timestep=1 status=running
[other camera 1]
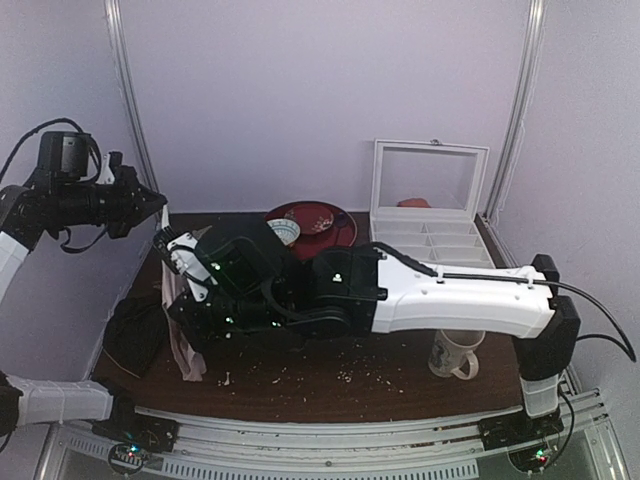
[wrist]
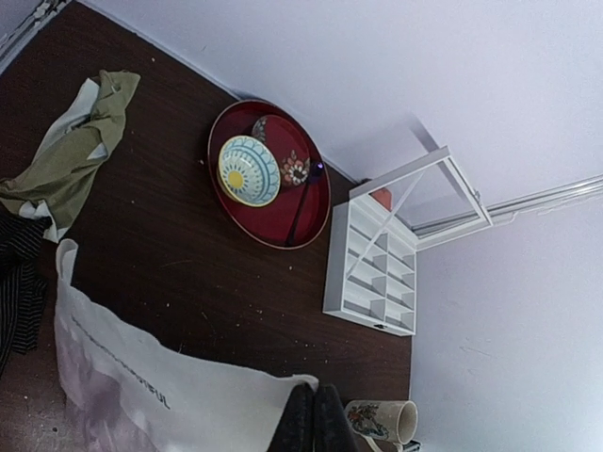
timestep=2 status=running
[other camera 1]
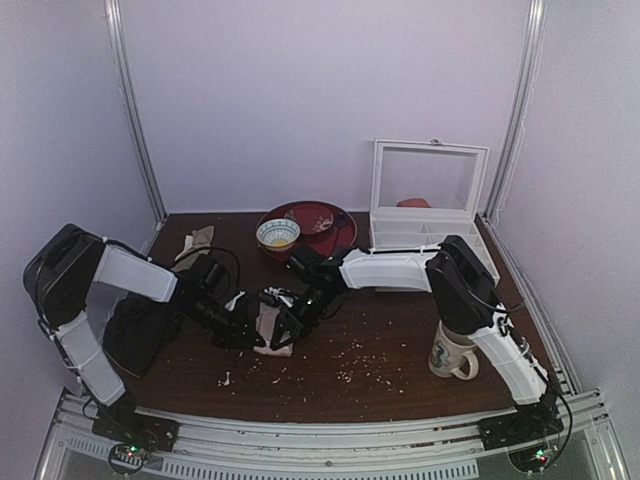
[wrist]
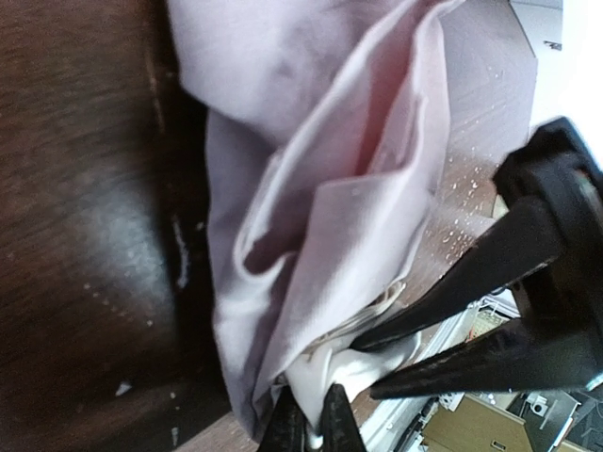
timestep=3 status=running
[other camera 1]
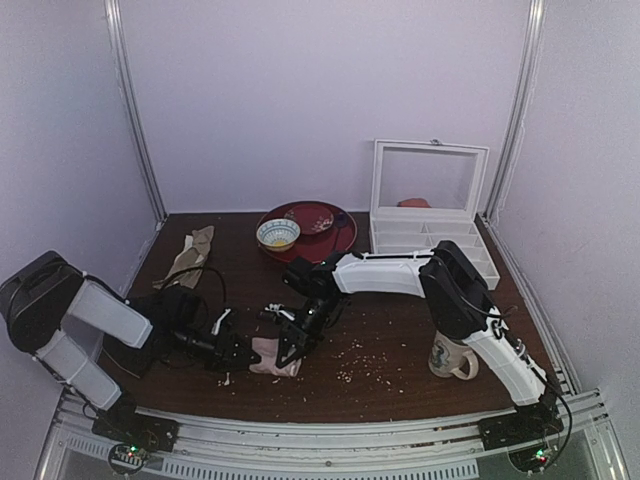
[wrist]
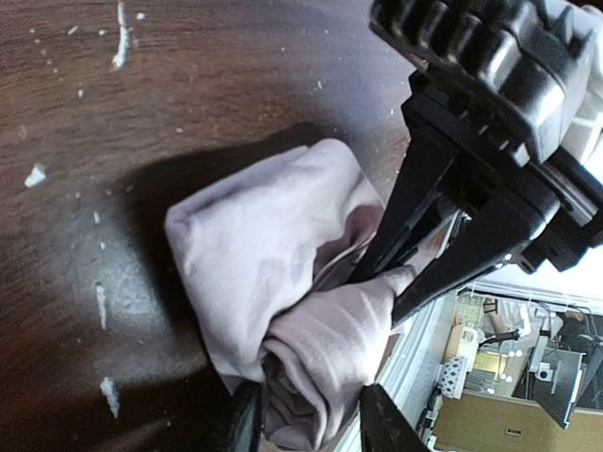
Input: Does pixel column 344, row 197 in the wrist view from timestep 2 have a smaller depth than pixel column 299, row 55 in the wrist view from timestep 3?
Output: yes
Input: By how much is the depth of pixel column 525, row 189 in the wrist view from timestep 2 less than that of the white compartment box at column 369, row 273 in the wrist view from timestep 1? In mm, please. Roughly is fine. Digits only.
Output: 682
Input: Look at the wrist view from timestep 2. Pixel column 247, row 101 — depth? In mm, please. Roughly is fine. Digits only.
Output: 52
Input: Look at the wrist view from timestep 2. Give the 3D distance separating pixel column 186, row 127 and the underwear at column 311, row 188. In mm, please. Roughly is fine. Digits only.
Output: 29
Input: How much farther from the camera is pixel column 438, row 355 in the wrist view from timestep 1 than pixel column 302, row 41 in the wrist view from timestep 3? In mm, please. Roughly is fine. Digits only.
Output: 780
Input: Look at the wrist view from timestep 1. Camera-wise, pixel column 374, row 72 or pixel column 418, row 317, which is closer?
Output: pixel column 374, row 72
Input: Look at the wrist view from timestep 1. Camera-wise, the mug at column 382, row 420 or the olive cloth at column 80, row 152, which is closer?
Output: olive cloth
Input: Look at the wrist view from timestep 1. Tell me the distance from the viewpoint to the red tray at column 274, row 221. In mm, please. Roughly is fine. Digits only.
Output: 592
